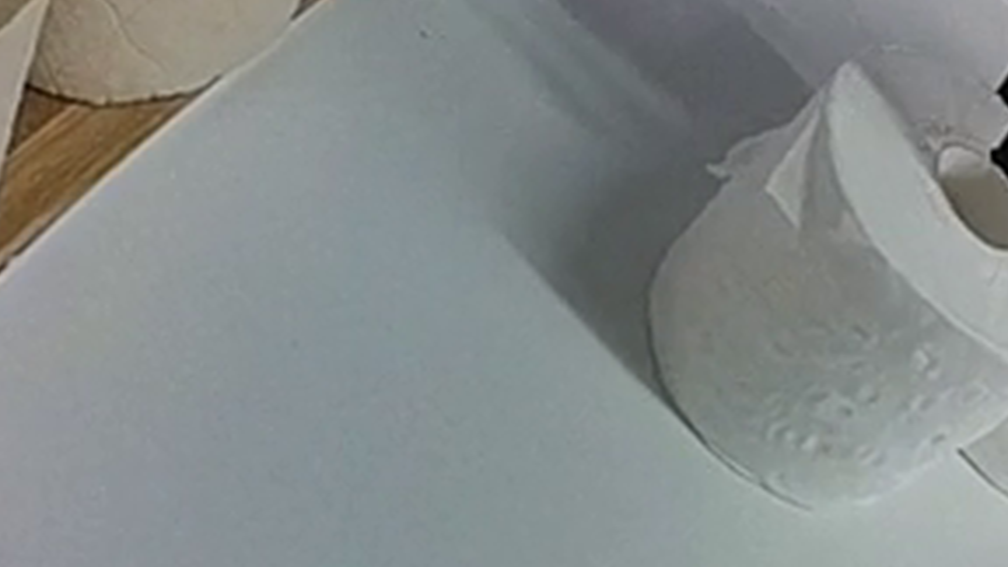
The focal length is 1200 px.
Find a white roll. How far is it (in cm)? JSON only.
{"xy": [866, 306], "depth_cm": 30.9}
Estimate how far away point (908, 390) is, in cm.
32.3
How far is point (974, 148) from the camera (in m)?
0.338
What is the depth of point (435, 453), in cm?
32.6
